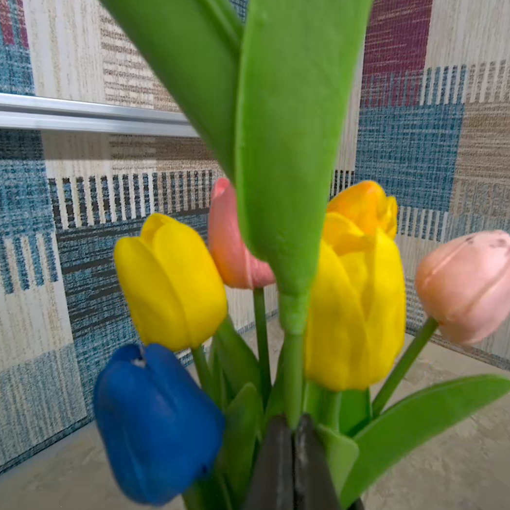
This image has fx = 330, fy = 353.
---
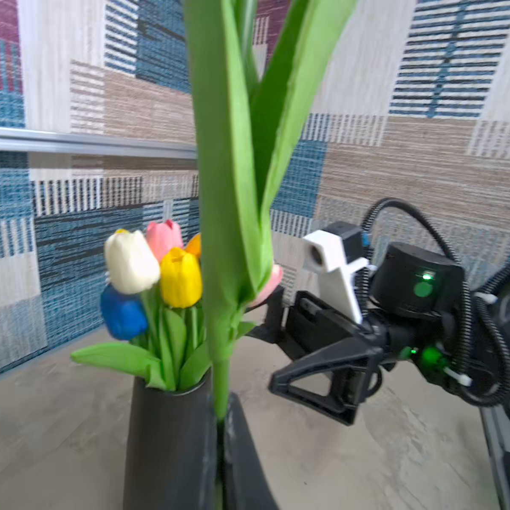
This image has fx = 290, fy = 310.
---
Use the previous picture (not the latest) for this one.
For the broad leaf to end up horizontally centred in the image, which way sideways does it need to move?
left
